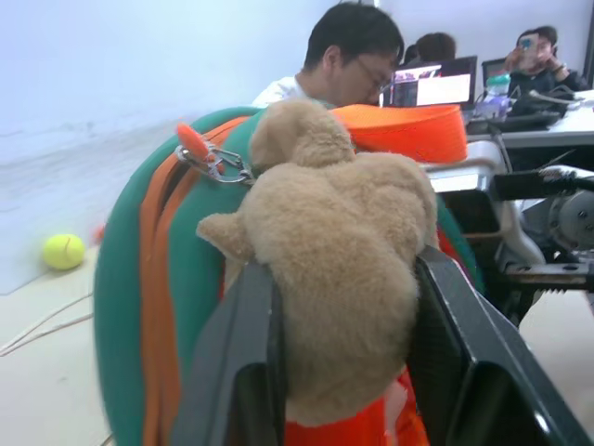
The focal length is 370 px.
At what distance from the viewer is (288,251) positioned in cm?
7.4

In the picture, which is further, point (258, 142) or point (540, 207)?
point (540, 207)

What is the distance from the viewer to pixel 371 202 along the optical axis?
0.08 metres

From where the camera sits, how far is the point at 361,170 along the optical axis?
8.8 centimetres

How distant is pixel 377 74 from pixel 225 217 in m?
0.91

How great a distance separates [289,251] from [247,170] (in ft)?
0.17

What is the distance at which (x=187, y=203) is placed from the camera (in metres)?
0.12

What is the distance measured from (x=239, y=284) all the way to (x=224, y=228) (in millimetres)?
25

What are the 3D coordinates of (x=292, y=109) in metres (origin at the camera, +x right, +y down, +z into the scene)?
(-0.001, -0.034, 0.106)

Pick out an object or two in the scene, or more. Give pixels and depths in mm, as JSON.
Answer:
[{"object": "tan plush toy", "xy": [338, 259], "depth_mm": 73}]

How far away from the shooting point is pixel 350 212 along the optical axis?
3.16 inches

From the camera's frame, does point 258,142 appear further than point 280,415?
Yes

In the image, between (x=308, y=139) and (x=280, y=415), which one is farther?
(x=308, y=139)

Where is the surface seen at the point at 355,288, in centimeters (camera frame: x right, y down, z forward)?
(1.1, 1.3, 7.2)

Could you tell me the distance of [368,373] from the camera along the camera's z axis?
7.3cm

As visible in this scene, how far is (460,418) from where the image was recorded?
0.206ft

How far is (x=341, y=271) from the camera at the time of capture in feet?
0.24
